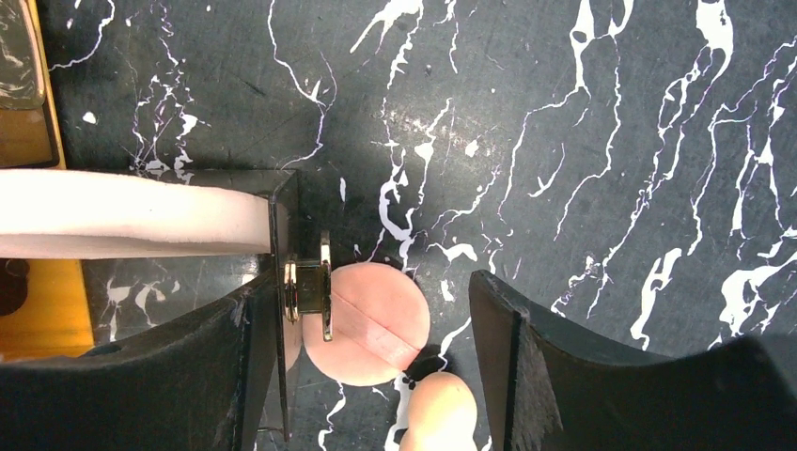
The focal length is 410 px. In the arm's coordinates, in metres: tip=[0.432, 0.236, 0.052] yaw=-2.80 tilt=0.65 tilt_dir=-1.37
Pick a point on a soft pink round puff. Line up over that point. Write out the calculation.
Soft pink round puff: at (380, 307)
Where the gripper would land: (372, 248)
Gap right in the picture ≈ 0.003 m
Gap up in the picture ≈ -0.025 m
Picture right, in the arm's axes = (cos(yaw), sin(yaw)) = (cos(-2.80), sin(-2.80)) = (-0.942, -0.335)
Picture up, in the arm's axes = (-sin(yaw), cos(yaw)) = (0.335, -0.942)
Move = gap right × picture right + gap up × picture up = 0.003 × (-0.942, -0.335) + (-0.025) × (0.335, -0.942) = (-0.011, 0.023) m
Goal = tip + move = (0.432, 0.236) + (-0.011, 0.023) = (0.421, 0.259) m
Length of the move = √((-0.011)² + 0.023²) = 0.025 m
Lined up to begin with (within 0.02 m)? 0.025 ≥ 0.02, so no
